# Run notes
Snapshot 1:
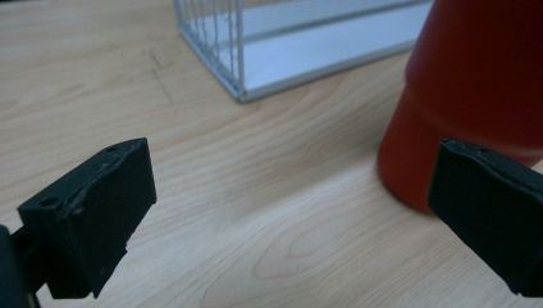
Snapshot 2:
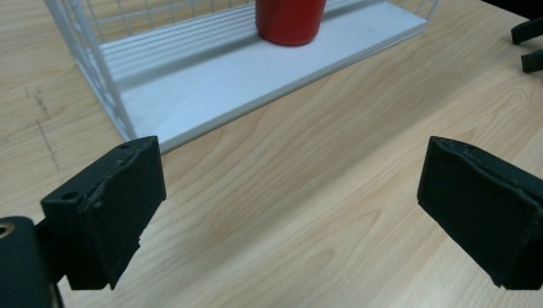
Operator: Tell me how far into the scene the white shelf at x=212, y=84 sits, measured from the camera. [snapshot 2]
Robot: 25.4 centimeters.
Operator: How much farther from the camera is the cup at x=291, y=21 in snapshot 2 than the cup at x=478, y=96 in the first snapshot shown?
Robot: 16.0 centimeters.
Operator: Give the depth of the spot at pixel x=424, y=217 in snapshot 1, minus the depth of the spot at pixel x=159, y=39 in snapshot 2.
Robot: -11.7 centimeters.
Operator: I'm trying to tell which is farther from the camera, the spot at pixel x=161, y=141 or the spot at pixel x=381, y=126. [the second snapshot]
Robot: The spot at pixel x=381, y=126.
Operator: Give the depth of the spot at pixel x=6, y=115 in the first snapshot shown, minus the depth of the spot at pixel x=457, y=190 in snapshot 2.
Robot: 14.4 centimeters.
